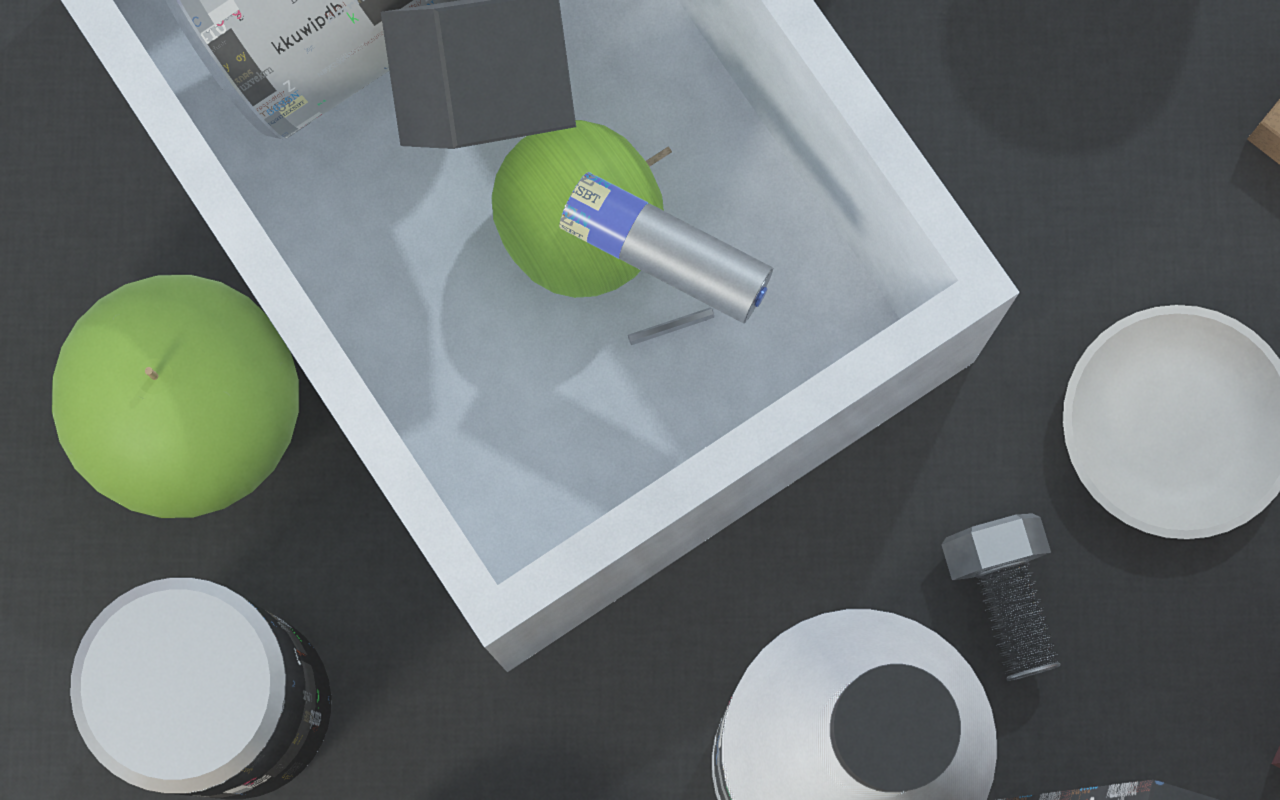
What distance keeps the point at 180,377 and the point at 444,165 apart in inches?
5.58

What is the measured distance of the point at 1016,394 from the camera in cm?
93.1

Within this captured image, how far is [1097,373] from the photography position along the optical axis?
0.923 meters

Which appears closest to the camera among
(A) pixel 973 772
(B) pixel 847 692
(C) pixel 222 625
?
(B) pixel 847 692

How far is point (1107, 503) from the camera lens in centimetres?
90.9

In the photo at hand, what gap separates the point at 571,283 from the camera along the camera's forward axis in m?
0.893

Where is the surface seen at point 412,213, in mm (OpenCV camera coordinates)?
(-82, -67, 941)

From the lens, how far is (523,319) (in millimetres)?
934

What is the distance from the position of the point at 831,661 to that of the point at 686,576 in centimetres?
22.8

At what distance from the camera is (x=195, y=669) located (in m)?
0.795

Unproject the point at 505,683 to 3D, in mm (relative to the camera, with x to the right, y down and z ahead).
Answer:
(-47, 100, 915)

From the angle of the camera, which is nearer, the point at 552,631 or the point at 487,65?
the point at 487,65

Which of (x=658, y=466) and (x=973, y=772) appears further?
(x=658, y=466)

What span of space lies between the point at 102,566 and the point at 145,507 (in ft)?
0.183

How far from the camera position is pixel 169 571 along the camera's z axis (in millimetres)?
923

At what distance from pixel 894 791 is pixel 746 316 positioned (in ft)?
0.892

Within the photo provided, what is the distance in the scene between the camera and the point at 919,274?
86.1cm
